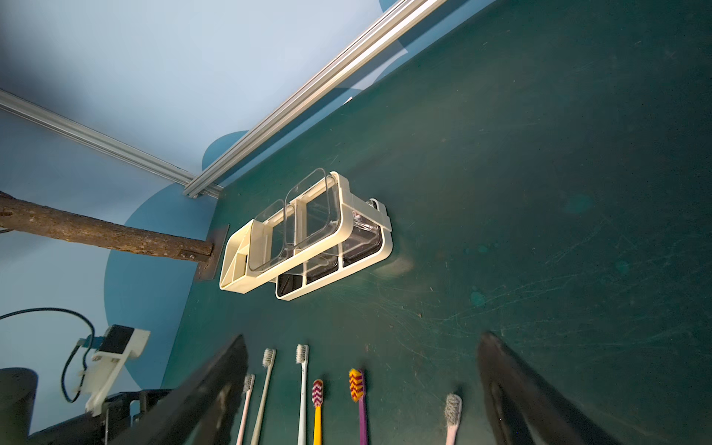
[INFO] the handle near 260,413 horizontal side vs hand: Left.
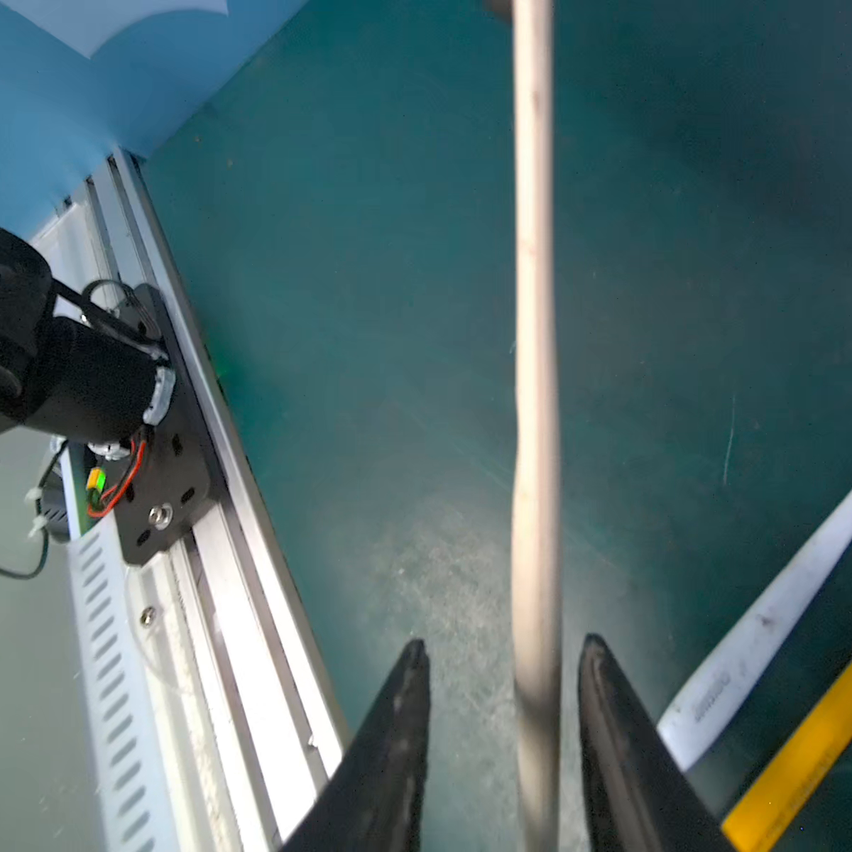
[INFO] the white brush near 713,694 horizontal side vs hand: Right.
